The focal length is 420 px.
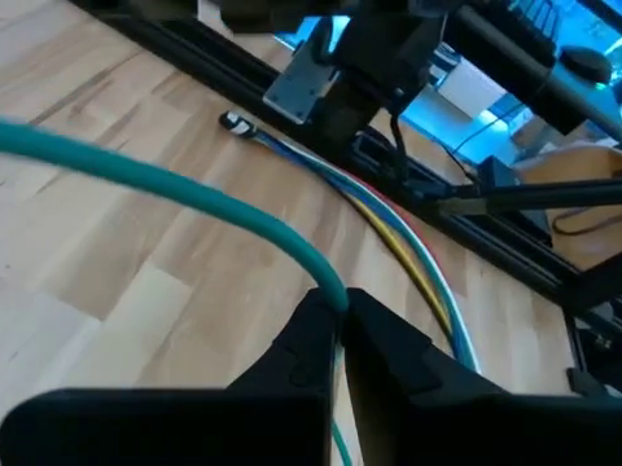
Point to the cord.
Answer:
(131, 175)

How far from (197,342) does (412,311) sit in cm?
21.1

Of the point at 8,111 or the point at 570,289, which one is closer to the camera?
the point at 8,111

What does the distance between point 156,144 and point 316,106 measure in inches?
7.05

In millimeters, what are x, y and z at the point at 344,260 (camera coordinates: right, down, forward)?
(30, 26, 393)

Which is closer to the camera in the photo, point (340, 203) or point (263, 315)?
point (263, 315)

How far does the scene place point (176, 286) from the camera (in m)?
0.293

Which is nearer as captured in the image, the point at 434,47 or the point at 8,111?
the point at 8,111

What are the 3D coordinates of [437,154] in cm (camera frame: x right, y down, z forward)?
(17.3, -10.8, 58.8)

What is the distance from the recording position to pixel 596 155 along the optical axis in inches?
47.72

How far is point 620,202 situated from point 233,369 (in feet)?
1.336

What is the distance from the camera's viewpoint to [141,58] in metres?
0.415

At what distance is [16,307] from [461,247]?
442 millimetres

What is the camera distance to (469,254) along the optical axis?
0.504m

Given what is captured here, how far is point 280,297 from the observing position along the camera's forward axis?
1.095ft

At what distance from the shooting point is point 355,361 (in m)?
0.083

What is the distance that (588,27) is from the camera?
2.960 m

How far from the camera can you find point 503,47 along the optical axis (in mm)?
684
